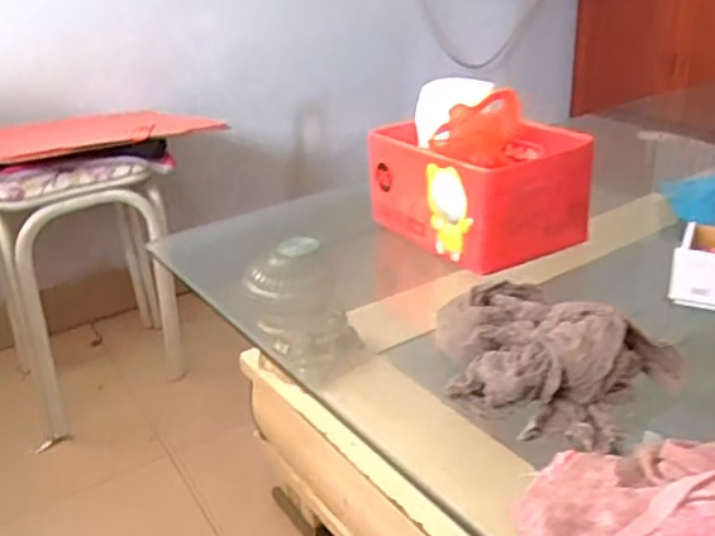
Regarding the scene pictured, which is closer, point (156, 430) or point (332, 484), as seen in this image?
point (332, 484)

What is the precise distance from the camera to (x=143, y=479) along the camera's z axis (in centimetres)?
118.2

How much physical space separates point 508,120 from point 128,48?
3.226 ft

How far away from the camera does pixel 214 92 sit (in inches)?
61.94

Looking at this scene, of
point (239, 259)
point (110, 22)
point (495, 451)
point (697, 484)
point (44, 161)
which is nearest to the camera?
point (697, 484)

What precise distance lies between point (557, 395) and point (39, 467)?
98.2 centimetres

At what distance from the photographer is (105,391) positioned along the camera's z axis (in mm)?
1347

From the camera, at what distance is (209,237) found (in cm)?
115.3

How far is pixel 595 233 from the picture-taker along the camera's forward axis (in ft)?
4.285

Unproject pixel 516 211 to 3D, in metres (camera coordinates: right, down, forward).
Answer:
(0.168, -0.059, 0.757)

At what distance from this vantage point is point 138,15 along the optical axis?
4.652 feet

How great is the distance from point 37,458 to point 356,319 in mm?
622

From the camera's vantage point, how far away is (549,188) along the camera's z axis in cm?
75.5

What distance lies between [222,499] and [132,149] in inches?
23.04

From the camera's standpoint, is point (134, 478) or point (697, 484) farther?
point (134, 478)

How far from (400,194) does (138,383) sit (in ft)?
2.507

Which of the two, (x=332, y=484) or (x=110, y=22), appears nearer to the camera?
(x=332, y=484)

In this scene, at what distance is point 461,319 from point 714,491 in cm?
24.6

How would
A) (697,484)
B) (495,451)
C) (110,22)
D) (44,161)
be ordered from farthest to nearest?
(110,22) → (44,161) → (495,451) → (697,484)

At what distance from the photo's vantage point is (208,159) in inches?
57.99

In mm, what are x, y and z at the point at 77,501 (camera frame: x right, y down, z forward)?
(-460, 384, 1168)

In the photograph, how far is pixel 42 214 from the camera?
1.100m

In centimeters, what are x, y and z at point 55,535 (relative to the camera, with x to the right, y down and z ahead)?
(-48.1, 42.6, 113.0)
